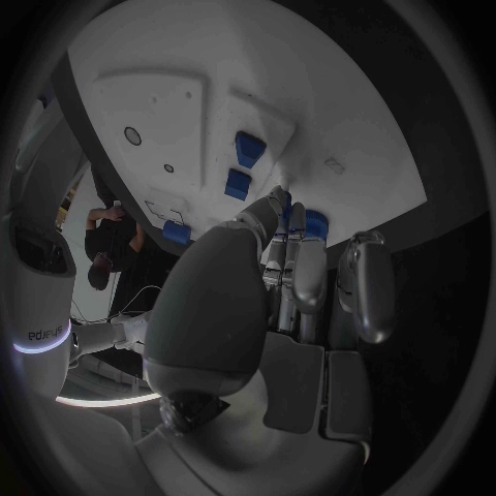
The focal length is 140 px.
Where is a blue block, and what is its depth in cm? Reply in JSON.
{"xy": [248, 149], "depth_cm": 9.2}
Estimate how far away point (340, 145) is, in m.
0.088
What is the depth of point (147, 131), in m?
0.097
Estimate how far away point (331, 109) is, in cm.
6.9
